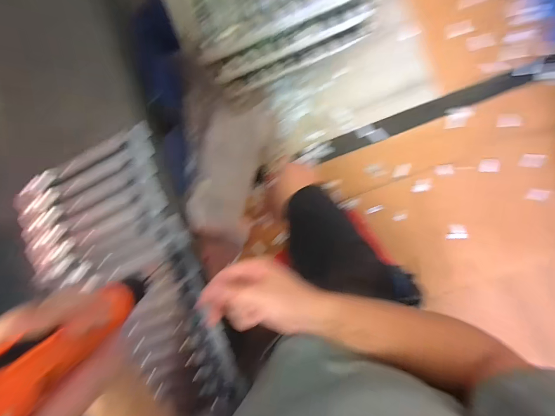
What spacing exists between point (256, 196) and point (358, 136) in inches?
18.13

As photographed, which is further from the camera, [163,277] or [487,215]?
[487,215]

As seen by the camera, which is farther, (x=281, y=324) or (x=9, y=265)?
(x=9, y=265)

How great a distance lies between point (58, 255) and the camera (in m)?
0.37

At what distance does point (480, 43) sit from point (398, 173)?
0.54m

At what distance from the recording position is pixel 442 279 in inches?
41.37

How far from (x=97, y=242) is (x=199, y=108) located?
2.417 ft

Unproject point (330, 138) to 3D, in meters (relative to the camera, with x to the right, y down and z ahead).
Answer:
(0.202, -0.266, 1.024)

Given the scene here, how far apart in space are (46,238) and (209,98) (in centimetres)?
76.9

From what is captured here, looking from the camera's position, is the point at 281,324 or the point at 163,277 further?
the point at 163,277

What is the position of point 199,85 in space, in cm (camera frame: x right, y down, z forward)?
(-27.7, -43.5, 94.8)

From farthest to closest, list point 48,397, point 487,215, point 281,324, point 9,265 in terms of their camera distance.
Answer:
point 487,215, point 9,265, point 281,324, point 48,397

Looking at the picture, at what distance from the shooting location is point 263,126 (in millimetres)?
1077

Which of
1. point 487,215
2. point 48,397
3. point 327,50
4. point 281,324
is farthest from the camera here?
point 487,215

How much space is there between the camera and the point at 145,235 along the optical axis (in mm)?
374

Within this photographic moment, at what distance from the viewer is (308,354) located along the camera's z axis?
0.38 metres

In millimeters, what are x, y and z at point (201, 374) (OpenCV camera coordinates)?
(-106, 231, 380)

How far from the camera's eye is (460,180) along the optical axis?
1022mm

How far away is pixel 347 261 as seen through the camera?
60.5cm

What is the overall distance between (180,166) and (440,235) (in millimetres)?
1026

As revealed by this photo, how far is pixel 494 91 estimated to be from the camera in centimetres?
101.3

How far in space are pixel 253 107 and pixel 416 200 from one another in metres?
0.74

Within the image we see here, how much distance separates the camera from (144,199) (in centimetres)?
37.7
